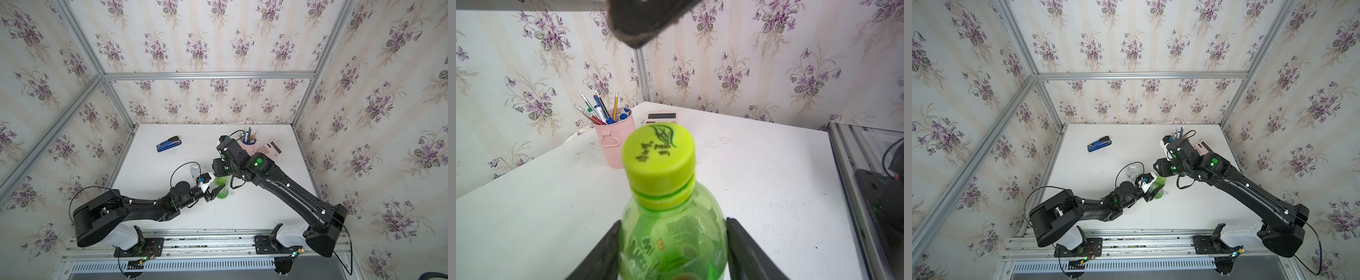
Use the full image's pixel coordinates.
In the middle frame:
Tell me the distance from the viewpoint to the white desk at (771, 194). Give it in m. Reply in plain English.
From the lens, the white desk at (771, 194) is about 0.300 m away.

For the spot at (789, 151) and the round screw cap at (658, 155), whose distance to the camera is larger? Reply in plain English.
When the spot at (789, 151) and the round screw cap at (658, 155) are compared by camera distance, the farther is the spot at (789, 151).

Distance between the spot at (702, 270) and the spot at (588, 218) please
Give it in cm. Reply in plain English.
Between the spot at (702, 270) and the spot at (588, 218), the distance is 28.7 cm.

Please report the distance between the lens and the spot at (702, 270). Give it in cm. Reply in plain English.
In this image, the depth of the spot at (702, 270) is roughly 7.2 cm.

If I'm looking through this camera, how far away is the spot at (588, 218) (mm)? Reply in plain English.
Relative to the camera, the spot at (588, 218) sits at a depth of 287 mm.

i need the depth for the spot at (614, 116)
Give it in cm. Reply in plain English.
In camera coordinates, the spot at (614, 116) has a depth of 39.7 cm.

